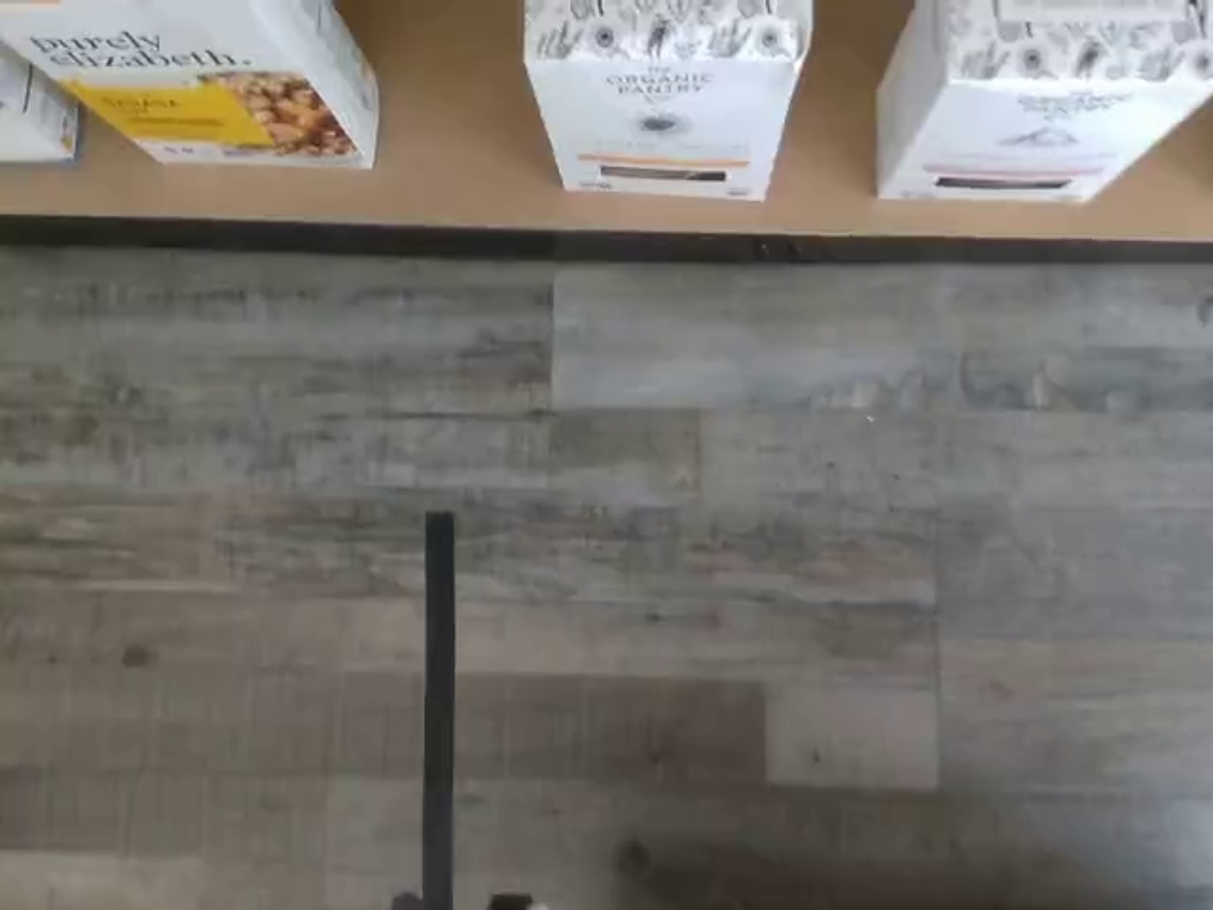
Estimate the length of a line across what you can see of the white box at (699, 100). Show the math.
Physical span: about 11.7 cm
Opposite edges: (539, 100), (789, 100)
Span in the image = 789 - 539 = 250 px
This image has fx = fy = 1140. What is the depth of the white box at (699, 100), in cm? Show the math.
Depth = focal length * physical span / span in the image = 1140 * 11.7 / 250 = 53.4 cm
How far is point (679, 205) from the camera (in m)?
0.674
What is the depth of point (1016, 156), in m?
0.582
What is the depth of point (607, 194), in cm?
67.6
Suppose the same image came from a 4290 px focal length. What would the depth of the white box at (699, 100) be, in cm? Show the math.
Depth = focal length * physical span / span in the image = 4290 * 11.7 / 250 = 200.8 cm
